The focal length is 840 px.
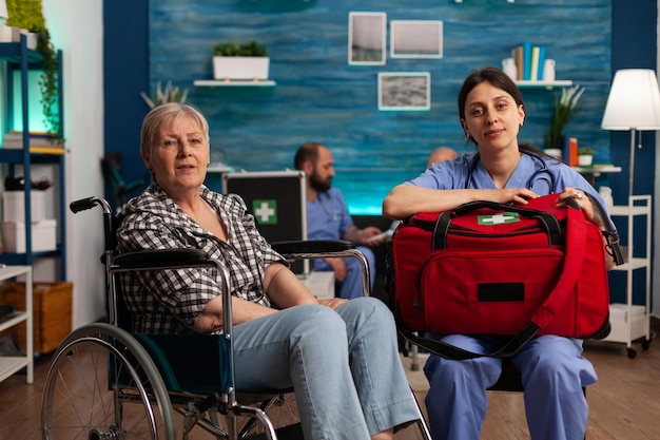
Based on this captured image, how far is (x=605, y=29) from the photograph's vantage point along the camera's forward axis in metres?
5.38

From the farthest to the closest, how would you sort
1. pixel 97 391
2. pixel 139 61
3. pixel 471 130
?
pixel 139 61, pixel 97 391, pixel 471 130

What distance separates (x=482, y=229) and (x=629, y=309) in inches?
112

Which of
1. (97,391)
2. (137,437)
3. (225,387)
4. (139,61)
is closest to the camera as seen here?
(225,387)

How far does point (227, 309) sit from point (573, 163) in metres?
3.86

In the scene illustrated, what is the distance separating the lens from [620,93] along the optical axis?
479 centimetres

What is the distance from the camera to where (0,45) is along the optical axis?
3896mm

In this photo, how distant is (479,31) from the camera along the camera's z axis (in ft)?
17.7

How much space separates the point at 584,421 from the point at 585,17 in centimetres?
404

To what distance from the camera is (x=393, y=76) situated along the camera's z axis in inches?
213

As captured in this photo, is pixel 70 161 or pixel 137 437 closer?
pixel 137 437

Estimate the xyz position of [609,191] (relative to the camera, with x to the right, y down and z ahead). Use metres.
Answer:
(1.69, -0.17, 5.05)

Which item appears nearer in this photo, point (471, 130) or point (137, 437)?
point (471, 130)

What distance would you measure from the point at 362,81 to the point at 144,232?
3.60 metres

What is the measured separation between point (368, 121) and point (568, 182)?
3.29 meters

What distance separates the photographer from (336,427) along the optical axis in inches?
66.0

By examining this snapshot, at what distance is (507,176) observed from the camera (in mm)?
2307

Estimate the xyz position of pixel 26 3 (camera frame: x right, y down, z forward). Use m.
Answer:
(-1.48, -1.06, 4.08)

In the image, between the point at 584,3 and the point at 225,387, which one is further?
the point at 584,3

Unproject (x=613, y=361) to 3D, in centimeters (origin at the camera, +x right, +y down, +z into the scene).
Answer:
(144, 72, 427)

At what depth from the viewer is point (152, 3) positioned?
5406mm

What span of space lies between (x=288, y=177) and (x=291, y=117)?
178 centimetres

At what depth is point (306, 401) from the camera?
1.70 meters
